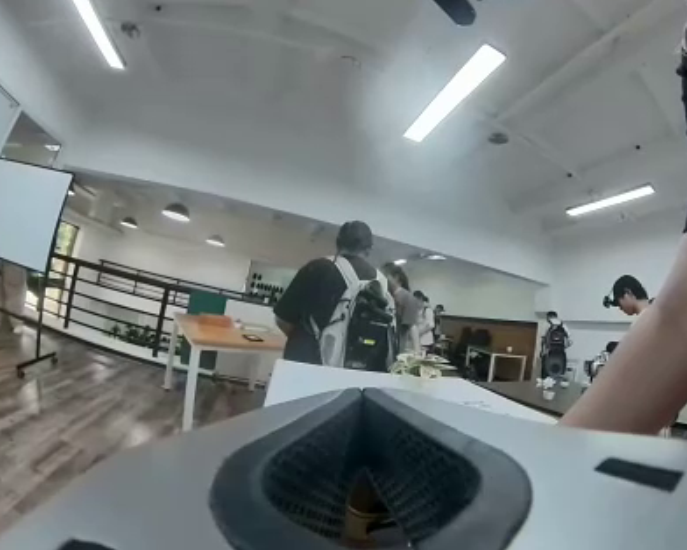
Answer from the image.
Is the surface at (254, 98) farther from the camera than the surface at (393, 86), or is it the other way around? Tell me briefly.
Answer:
Looks like the surface at (254, 98).
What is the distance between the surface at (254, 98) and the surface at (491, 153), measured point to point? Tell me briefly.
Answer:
Just about 3.44 m.
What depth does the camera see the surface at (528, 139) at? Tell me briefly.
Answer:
Close to 2.74 m.
